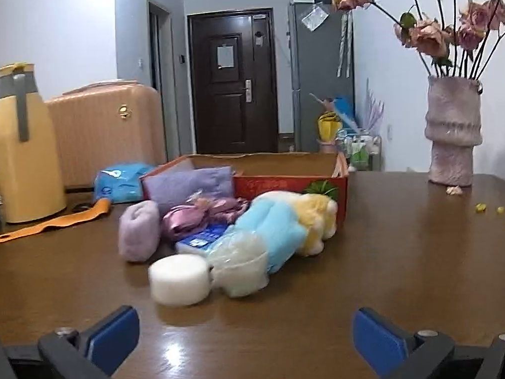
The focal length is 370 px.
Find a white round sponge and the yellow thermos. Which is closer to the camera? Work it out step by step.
White round sponge: pixel (181, 279), depth ≈ 34.6 cm
Yellow thermos: pixel (24, 148), depth ≈ 59.1 cm
Comparison: 34.6 < 59.1
Closer to the camera: white round sponge
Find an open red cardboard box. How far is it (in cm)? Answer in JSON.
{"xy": [296, 183], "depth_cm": 53.7}
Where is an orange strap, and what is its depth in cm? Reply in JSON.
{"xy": [51, 225], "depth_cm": 58.9}
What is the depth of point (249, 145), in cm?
508.6
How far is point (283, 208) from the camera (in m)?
0.406
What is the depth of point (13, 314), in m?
0.334
